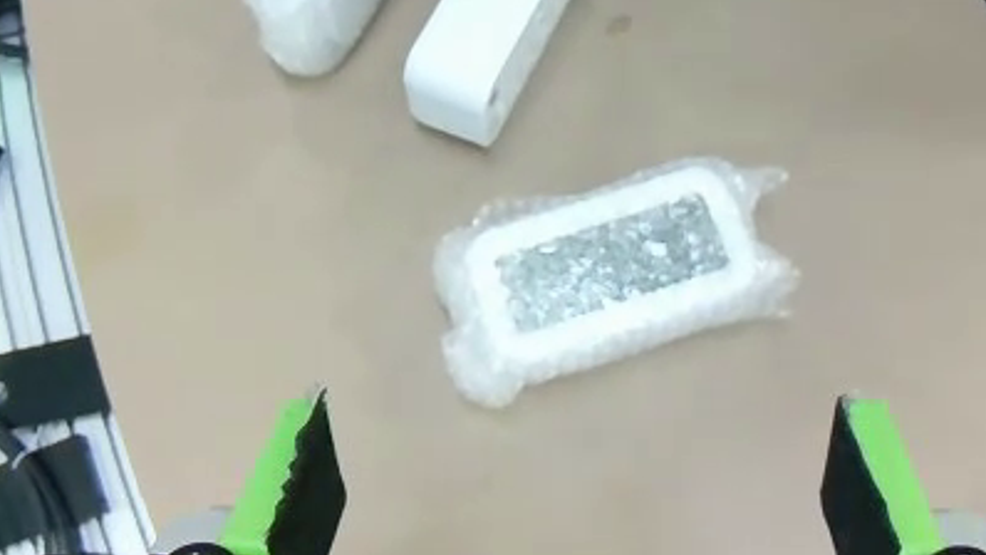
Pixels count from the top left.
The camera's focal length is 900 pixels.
(1) With y pointing up, when moving the mouse from the bare white clock at x=496, y=21 to the bubble-wrapped clock at x=613, y=266, is the vertical offset positive or negative?
Solution: negative
(2) Suppose you tipped the photo onto its side so its top edge faced right. Which of the bare white clock at x=496, y=21 or the bubble-wrapped clock at x=613, y=266 would sit nearer the right edge?
Solution: the bare white clock
